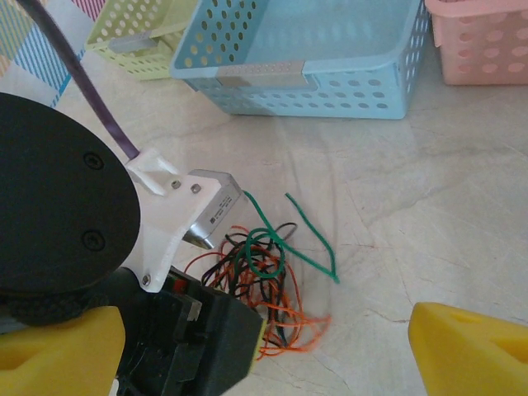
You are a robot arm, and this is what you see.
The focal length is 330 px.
> To line up with the pink basket at x=481, y=35, should the gripper slide right or left?
right
> To bring the pink basket at x=481, y=35 to the blue basket at x=244, y=74, should the robot move it toward the left or the right side of the image?
left
> If the gripper travels 50 centimeters the way it's pointing, do its fingertips stop short of the point level with the blue basket at x=244, y=74? Reply YES or NO.
NO
